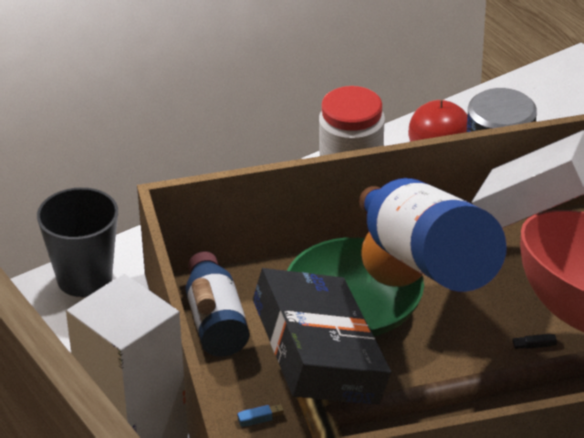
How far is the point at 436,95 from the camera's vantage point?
2.526 m

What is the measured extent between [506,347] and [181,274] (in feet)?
1.151

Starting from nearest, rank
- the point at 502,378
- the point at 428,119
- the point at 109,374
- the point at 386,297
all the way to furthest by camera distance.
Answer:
the point at 109,374 → the point at 502,378 → the point at 386,297 → the point at 428,119

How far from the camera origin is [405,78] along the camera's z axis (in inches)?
97.35

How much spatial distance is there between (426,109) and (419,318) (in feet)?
0.925

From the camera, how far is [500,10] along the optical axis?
3508 millimetres

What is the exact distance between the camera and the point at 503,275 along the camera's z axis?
198.0 cm

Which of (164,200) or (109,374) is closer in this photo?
(109,374)

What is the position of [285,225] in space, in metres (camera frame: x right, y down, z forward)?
(-0.007, 0.007, 1.985)

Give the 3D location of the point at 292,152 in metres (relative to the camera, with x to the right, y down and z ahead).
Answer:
(0.001, -0.085, 2.429)

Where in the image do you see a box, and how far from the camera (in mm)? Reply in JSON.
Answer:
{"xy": [320, 337], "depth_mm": 1764}

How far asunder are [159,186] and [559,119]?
0.429 m

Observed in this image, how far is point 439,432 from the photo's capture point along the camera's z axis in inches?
65.18

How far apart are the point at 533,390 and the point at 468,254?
0.251 metres

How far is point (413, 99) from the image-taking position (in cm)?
250.4

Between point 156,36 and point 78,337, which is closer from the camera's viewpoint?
point 78,337

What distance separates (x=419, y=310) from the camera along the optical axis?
6.365 ft

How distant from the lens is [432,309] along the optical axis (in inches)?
76.40
